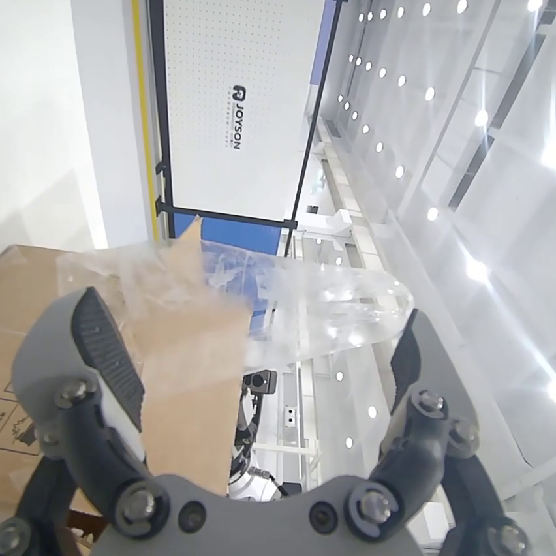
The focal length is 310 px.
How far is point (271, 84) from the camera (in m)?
2.000
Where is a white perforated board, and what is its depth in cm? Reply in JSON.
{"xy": [226, 35], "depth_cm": 184.7}
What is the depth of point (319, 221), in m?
6.425
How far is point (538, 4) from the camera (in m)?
3.471
